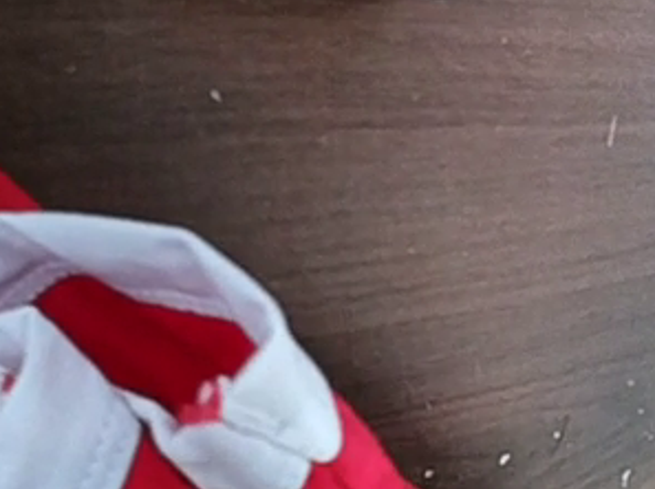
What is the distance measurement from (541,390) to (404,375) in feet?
0.170

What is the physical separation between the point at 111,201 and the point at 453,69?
0.286 feet

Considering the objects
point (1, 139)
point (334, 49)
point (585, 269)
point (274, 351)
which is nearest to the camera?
point (274, 351)

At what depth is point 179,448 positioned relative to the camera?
0.371 ft

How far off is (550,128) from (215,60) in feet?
0.311

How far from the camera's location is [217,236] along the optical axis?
0.511ft

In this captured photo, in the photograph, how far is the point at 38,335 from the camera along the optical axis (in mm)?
96

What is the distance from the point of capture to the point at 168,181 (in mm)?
149

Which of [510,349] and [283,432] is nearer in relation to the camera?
[283,432]

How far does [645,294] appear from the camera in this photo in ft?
0.743

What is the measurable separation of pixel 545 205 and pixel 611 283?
40 mm

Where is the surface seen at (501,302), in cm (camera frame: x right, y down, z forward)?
(4.7, 1.6, 19.7)

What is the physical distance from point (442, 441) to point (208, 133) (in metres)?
0.106

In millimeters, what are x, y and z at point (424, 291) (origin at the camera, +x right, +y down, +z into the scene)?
(24, 12, 184)

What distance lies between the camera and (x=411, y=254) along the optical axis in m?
0.180

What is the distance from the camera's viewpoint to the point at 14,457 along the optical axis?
94 millimetres

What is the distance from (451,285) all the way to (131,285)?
0.099 metres

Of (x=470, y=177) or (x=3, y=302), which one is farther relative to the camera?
(x=470, y=177)

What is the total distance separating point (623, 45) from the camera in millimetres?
202

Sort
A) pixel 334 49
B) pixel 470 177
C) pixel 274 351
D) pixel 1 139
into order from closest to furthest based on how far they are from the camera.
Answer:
pixel 274 351
pixel 1 139
pixel 334 49
pixel 470 177

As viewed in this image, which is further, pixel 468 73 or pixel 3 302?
pixel 468 73

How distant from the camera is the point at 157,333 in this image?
0.118 m

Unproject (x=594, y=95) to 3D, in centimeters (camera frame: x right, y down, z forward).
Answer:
(7.6, -4.2, 19.9)
